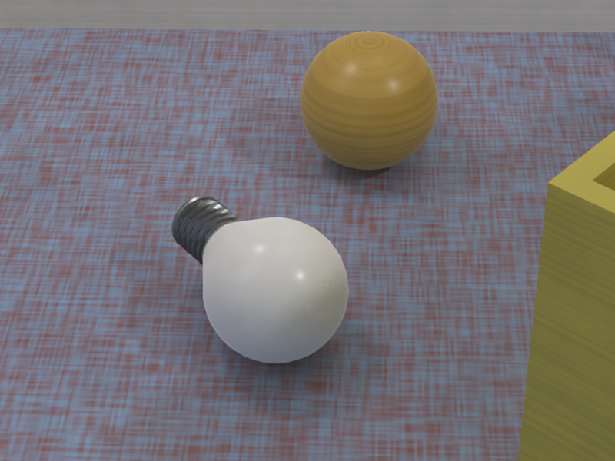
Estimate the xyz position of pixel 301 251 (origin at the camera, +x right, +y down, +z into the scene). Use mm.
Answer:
(-2, 8, 552)

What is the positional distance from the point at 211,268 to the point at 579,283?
198 mm

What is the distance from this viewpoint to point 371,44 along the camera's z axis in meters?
0.655

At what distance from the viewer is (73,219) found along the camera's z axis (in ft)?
2.176

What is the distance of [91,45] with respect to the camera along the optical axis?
0.790 meters

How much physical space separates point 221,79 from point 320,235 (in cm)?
21.5

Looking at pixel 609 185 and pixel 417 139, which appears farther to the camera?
pixel 417 139

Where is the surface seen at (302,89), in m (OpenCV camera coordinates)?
(-0.002, -0.067, 0.672)

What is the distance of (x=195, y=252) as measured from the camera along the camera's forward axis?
59.6 centimetres

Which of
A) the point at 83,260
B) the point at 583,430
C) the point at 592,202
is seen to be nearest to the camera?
the point at 592,202

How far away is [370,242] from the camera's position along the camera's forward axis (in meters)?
0.646

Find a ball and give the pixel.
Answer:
(369, 100)

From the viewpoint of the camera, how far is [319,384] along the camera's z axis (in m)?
0.573

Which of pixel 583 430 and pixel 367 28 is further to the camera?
pixel 367 28

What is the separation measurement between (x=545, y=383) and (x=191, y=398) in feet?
0.594

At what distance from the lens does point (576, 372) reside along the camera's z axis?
42.1 cm

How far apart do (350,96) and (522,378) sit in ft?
0.517

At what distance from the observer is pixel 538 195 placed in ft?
2.204
